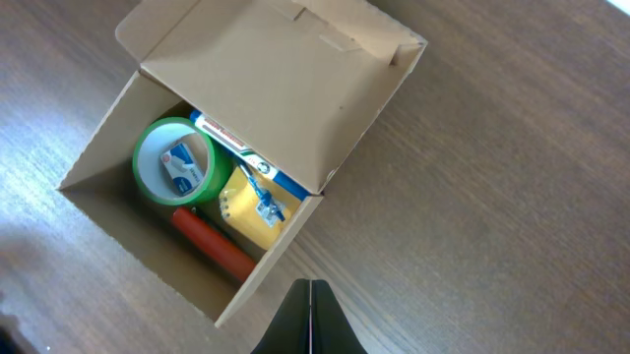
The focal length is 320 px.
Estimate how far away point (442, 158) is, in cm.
33.7
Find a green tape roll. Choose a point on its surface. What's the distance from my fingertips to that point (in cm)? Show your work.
Where the fingertips would meet: pixel (311, 293), depth ≈ 9.5 cm
Green tape roll: pixel (169, 129), depth ≈ 33.7 cm
Ahead = object depth - fingertip depth = 33.7 - 9.5 = 24.2 cm
Right of the fingertips ≈ -15.0 cm
Down from the fingertips ≈ -8.4 cm
Straight-line distance = √(ahead² + right² + down²) = √(24.2² + (-15.0)² + (-8.4)²) = 29.7 cm
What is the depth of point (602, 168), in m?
0.317
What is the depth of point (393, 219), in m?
0.340
